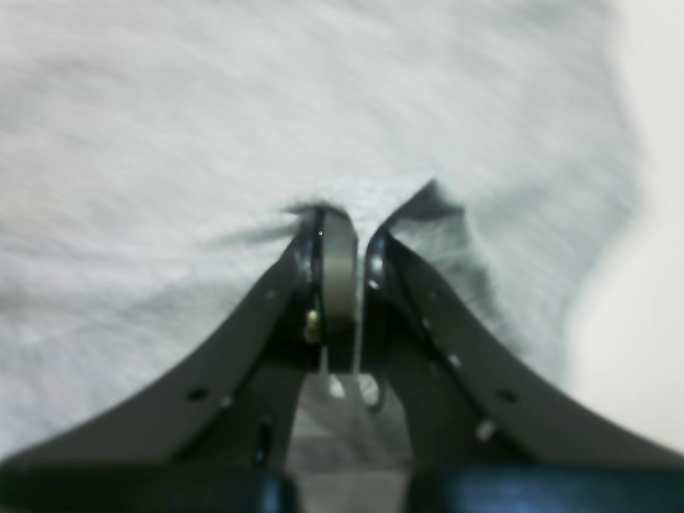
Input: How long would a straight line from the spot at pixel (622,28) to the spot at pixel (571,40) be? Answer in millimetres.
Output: 29
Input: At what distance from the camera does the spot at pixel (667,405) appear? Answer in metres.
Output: 0.174
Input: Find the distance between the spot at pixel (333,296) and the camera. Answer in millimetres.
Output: 93
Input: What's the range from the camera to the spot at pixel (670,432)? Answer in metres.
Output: 0.173
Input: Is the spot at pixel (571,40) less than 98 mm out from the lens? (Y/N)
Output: N
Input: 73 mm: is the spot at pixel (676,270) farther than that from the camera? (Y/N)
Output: Y
